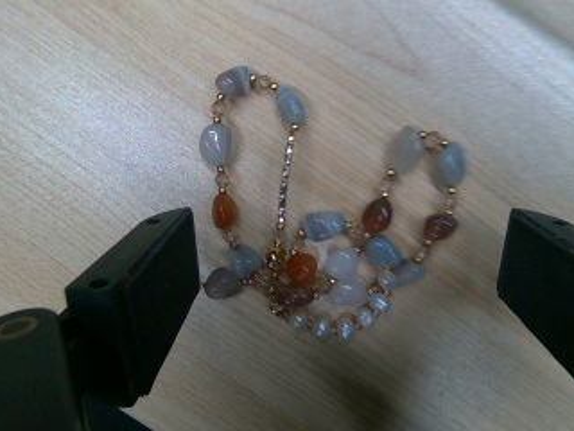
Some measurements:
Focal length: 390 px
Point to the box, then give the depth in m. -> can't see any box
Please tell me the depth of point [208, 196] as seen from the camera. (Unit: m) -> approximately 0.111 meters
